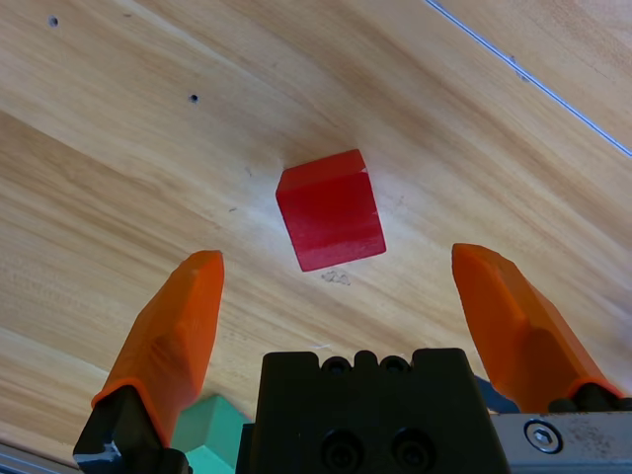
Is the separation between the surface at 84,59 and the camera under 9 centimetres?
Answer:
No.
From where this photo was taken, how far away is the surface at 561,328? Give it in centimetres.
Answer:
8.8 centimetres or so.
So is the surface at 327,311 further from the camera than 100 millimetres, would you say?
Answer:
Yes.
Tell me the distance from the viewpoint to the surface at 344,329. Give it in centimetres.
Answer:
Roughly 24.5 centimetres from the viewpoint.
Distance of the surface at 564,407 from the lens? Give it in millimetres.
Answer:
Maybe 76 millimetres.
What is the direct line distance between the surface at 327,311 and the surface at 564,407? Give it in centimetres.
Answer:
Somewhere around 16.9 centimetres.
